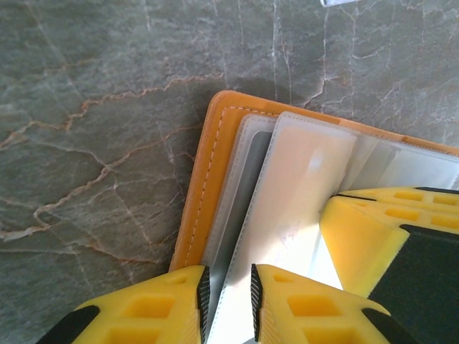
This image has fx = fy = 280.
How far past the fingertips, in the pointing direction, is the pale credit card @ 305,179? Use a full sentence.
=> The forward distance from the fingertips along the gripper's pointing direction to the pale credit card @ 305,179 is 2.4 centimetres.
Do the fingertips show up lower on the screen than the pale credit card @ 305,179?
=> Yes.
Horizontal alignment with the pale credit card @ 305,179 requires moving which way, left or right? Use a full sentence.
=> The pale credit card @ 305,179 is positioned to the gripper's right.
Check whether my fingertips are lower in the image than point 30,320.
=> No.
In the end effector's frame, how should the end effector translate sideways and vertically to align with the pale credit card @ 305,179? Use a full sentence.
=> In the gripper frame, pointing the fingers straight at the pale credit card @ 305,179 calls for a shift of 2.8 centimetres to the right and 2.5 centimetres up.
